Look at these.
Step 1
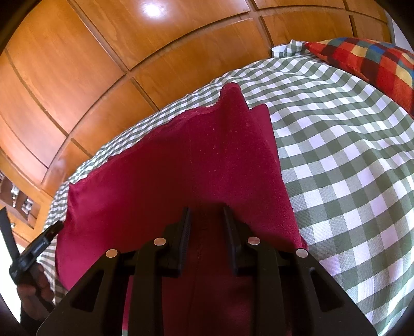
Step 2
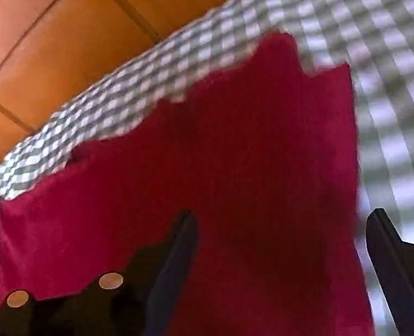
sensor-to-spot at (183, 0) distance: 44.3 cm
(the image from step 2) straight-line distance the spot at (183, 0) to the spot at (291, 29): 23.4 cm
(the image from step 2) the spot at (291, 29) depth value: 27.3 cm
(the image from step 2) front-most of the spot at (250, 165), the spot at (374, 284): the spot at (374, 284)
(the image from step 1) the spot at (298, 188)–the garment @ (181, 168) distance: 10.7 cm
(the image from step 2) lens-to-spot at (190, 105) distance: 25.9 cm
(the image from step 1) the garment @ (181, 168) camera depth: 15.0 cm
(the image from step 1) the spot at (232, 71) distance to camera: 31.4 cm
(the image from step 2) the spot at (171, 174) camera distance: 24.1 cm
